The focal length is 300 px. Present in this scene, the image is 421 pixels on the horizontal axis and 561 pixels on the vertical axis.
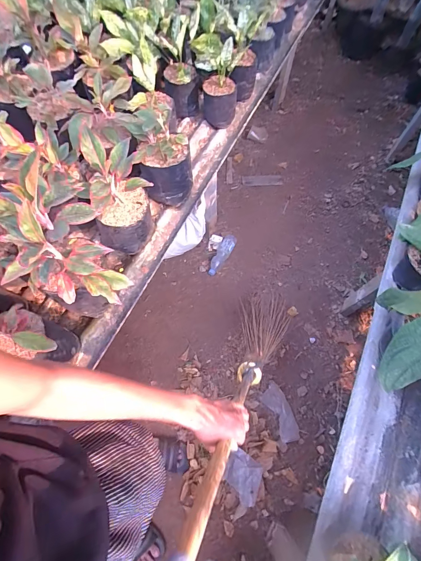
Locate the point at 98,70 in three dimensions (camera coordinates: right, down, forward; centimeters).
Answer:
(-33.4, -62.6, 88.2)

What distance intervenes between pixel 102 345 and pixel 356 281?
1.128 m

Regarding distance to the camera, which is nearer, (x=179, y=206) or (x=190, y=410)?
(x=190, y=410)

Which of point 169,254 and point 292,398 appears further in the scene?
point 169,254

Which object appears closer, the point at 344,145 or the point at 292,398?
the point at 292,398

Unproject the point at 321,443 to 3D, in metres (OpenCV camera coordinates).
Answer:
(0.429, 0.632, 1.148)

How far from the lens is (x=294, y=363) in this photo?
1.271 m

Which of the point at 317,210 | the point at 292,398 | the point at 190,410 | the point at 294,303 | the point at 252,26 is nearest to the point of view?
the point at 190,410

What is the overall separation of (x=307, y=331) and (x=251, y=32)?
1103mm

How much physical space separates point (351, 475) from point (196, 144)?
42.19 inches

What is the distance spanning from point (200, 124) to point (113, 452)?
3.334 ft

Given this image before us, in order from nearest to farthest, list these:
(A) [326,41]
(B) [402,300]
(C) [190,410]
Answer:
(C) [190,410] < (B) [402,300] < (A) [326,41]

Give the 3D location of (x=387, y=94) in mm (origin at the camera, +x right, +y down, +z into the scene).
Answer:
(978, -1028, 1636)

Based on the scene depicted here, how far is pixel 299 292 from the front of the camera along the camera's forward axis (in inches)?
54.83

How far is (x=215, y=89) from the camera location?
0.946 m

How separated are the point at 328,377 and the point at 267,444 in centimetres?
36.3

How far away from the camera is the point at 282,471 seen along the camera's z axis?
3.649 ft

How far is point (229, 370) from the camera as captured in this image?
1.276 meters

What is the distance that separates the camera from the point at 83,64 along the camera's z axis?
2.827ft

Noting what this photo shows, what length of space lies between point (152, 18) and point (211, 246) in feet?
2.864

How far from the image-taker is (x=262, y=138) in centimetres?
165.8

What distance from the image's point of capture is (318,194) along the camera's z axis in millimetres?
1532

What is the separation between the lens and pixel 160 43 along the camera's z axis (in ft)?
2.995
